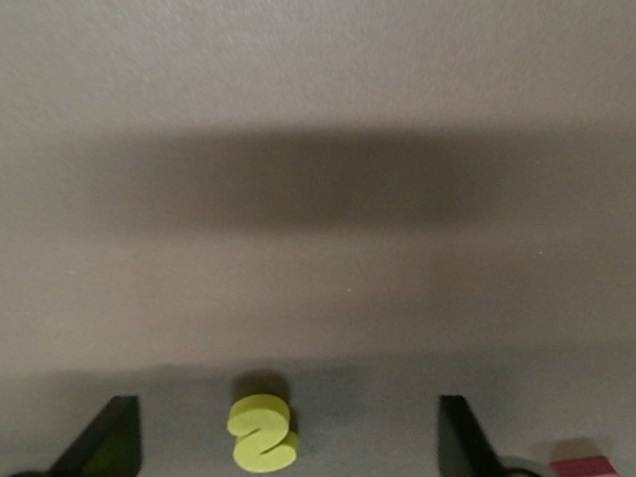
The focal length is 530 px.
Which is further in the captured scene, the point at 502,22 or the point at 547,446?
the point at 547,446

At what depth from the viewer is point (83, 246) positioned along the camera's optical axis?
0.515 ft

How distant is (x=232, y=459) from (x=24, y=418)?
0.069 metres

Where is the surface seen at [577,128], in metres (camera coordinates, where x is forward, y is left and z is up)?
(0.151, -0.075, 0.032)

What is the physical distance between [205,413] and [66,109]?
10.3 cm

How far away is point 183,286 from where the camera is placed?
0.532 feet

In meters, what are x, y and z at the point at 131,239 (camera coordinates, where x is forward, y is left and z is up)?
(0.157, 0.055, 0.000)

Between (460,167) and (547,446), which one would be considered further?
(547,446)

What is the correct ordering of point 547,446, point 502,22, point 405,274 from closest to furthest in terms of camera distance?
1. point 502,22
2. point 405,274
3. point 547,446

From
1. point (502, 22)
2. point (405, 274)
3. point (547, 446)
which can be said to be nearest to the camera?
point (502, 22)

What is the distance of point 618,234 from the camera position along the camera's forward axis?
0.163m

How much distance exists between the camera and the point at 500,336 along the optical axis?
6.77 inches

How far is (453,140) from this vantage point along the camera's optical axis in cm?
15.1

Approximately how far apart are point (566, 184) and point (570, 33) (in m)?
0.043

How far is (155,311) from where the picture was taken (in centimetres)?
16.4

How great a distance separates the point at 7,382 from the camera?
17.0 centimetres

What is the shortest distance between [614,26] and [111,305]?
0.546 ft

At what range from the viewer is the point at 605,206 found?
0.523 feet

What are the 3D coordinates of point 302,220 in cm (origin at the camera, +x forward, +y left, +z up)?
(15.7, 0.4, 0.5)

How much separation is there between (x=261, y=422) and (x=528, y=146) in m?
0.117

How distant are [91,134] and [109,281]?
0.044 m

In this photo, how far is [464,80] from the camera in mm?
146

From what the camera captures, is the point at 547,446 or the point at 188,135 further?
the point at 547,446
